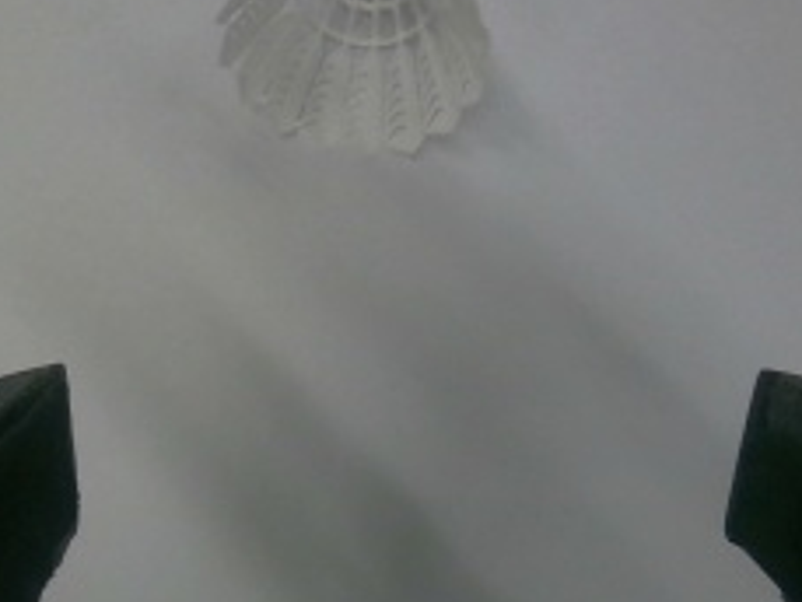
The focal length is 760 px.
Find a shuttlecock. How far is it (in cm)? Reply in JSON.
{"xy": [355, 26], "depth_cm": 21.7}
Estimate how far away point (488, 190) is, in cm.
20.5
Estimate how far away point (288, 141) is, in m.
0.208
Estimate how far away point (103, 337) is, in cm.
19.4
